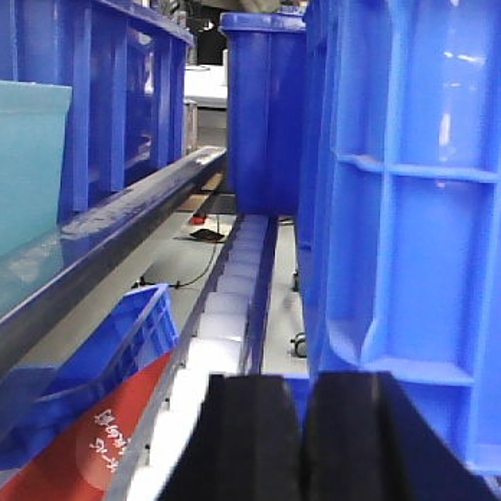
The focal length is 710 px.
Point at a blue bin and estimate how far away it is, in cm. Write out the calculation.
Location: (264, 42)
Edges: (262, 15), (262, 213)
Size in pixels = 213 − 15 = 198 px
True size ≈ 16.7 cm
Distance from the camera = focal length × true size ÷ size in pixels = 710 × 16.7 ÷ 198 = 59.9 cm
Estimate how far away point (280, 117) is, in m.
0.603
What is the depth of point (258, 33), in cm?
58.1
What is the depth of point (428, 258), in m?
0.200
